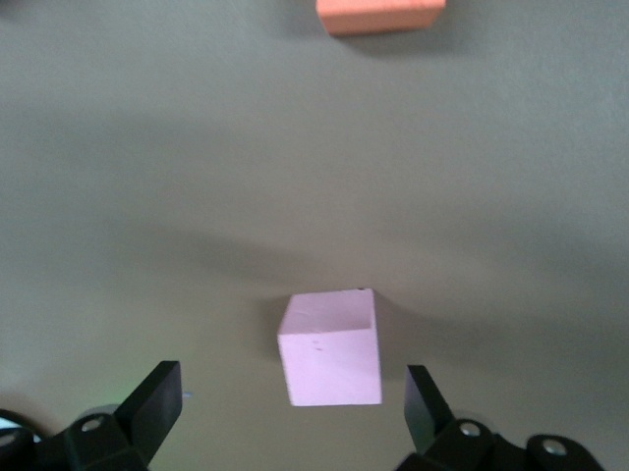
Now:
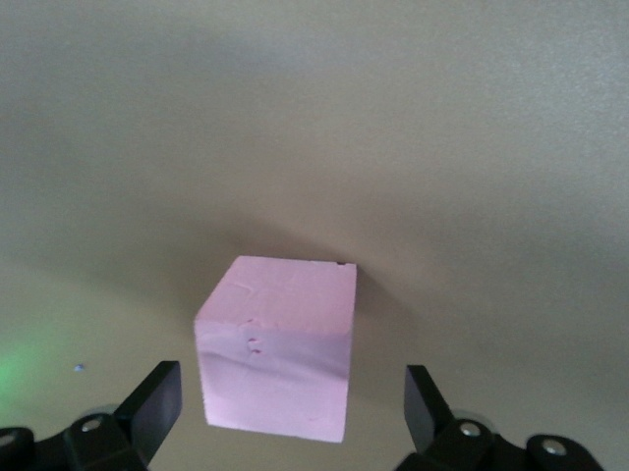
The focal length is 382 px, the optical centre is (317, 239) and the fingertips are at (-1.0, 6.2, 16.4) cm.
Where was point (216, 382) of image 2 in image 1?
[295, 374]
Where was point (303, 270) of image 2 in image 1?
[337, 297]
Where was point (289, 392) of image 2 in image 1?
[342, 373]
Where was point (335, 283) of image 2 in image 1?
[360, 301]
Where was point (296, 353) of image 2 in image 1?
[343, 347]
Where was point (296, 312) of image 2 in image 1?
[338, 323]
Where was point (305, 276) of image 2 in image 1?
[339, 300]
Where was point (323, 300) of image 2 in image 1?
[354, 313]
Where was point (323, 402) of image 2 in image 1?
[364, 377]
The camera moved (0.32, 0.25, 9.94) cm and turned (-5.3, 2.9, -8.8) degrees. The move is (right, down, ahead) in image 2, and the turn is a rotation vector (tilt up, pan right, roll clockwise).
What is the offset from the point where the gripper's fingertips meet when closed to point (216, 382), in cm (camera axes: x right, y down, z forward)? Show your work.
Match in image 1: (295, 374)
Lens distortion: small
Without the rotation = (295, 374) rotated by (5.3, -2.9, 8.8) degrees = (259, 330)
Parallax in y = 330 - 382 = -52 px
Pixels from centre = 330 - 239 = 91 px
Depth = (focal length · move down - pixels from centre · move ahead) / parallax = (382 · 0.25 - 91 · 9.94) / (-52) = (95.5 - 904.54) / (-52) = -809.04 / (-52) = 15.6 cm
Right of the camera = (x - centre x) · depth / focal length = (216 - 317) · 15.6 / 382 = -4.1 cm
Down from the camera = (y - centre y) · depth / focal length = (382 - 239) · 15.6 / 382 = 5.8 cm
Offset = (right, down, depth) - fingertips = (-4.1, 5.8, 15.6) - (-1.0, 6.2, 16.4) = (-3.1, -0.4, -0.8) cm
Between the fingers? maybe
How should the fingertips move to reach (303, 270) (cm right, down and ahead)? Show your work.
Match in image 1: (337, 297)
Lens distortion: small
Without the rotation = (337, 297) rotated by (5.3, -2.9, 8.8) degrees = (311, 262)
Parallax in x = 311 - 303 = 8 px, too small to triangulate
Depth ≈ 18.8 cm
Right of the camera = (x - centre x) · depth / focal length = (303 - 317) · 18.8 / 382 = -0.7 cm
Down from the camera = (y - centre y) · depth / focal length = (270 - 239) · 18.8 / 382 = 1.5 cm
Offset = (right, down, depth) - fingertips = (-0.7, 1.5, 18.8) - (-1.0, 6.2, 16.4) = (0.3, -4.7, 2.4) cm
Between the fingers? no
